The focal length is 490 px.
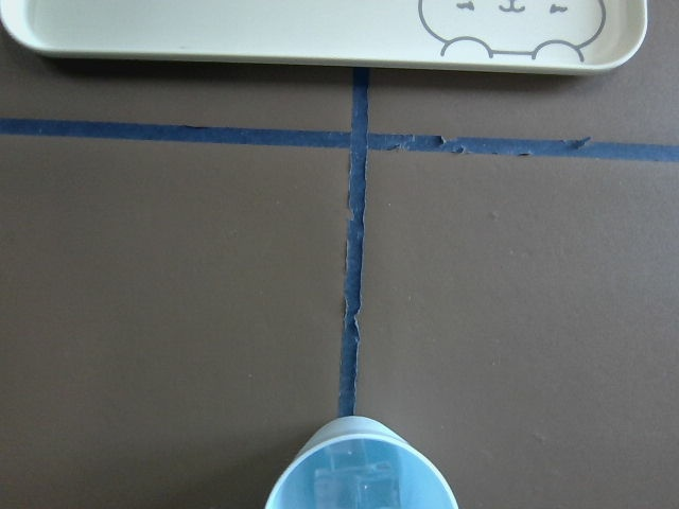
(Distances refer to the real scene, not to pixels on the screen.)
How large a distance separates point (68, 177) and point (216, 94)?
9.9 cm

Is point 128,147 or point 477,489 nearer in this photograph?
point 477,489

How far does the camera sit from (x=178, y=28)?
293 mm

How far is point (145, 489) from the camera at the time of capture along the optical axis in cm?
26.6

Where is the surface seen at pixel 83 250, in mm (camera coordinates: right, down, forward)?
(-147, -1, 281)

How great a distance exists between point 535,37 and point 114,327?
0.298 metres

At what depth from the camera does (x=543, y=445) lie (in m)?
0.269

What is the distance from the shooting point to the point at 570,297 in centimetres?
27.8

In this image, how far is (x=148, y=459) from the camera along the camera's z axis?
268 mm

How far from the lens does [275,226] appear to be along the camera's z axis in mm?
282

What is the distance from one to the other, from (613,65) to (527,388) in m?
0.191

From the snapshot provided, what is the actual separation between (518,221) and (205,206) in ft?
0.593

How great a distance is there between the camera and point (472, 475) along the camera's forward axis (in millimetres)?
267

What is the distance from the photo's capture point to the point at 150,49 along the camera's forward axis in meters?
0.289

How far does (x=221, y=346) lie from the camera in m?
0.275

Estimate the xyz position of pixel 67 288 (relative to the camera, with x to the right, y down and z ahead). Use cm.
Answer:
(-15.5, 2.1, 27.8)

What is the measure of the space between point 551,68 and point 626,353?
167mm

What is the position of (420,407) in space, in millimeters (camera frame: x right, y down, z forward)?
(44, 86, 271)

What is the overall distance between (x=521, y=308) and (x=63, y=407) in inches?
10.31

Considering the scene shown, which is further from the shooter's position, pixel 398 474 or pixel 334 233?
pixel 334 233

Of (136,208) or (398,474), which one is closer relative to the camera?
(398,474)
